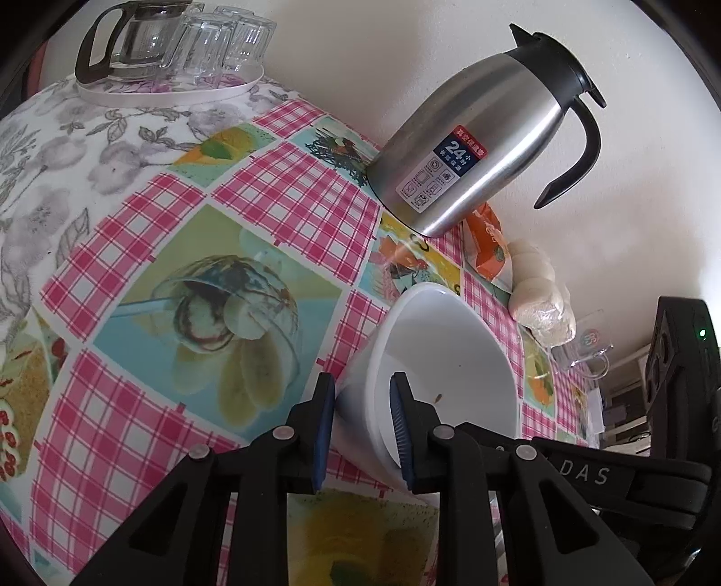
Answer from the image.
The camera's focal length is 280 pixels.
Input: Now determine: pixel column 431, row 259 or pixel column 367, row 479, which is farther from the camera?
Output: pixel column 431, row 259
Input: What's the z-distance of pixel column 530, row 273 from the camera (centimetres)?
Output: 32.3 centimeters
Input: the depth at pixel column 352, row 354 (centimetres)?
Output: 17.4 centimeters
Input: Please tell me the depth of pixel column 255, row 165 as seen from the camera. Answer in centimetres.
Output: 19.5 centimeters
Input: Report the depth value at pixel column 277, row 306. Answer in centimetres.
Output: 15.8 centimeters
